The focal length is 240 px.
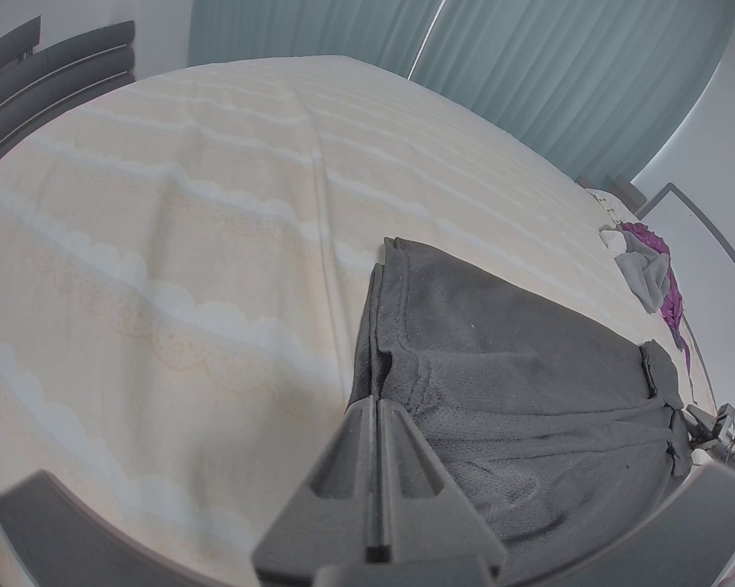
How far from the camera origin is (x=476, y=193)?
0.273 meters

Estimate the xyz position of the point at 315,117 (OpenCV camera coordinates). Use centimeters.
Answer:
(-6.7, -21.9, 25.4)

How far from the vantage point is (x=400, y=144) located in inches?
11.00

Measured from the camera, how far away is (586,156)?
1.089 metres

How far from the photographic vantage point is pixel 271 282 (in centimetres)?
11.8

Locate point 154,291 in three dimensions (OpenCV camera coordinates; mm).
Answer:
(-100, 0, 92)

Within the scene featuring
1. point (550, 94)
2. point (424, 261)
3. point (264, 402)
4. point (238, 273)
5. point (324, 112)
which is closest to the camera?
point (264, 402)

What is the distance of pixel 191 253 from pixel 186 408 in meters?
0.077

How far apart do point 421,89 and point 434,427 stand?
112.8 centimetres

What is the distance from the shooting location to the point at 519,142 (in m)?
0.848

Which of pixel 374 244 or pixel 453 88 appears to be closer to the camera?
pixel 374 244

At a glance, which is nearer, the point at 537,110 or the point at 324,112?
the point at 324,112

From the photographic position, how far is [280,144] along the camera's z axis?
0.192 m

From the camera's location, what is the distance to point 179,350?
8.5 cm

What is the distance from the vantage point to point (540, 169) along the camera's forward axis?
0.632m

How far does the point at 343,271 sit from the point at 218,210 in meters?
0.087

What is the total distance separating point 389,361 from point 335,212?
10.8 centimetres

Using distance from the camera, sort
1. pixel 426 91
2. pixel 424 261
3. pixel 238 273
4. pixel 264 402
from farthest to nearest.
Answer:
pixel 426 91 > pixel 424 261 > pixel 238 273 > pixel 264 402

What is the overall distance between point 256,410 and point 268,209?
0.117 metres

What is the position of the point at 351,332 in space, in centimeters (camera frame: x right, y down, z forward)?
(-0.8, 1.9, 11.9)

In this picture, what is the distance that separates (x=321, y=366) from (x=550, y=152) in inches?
72.67

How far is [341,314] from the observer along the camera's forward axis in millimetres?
122
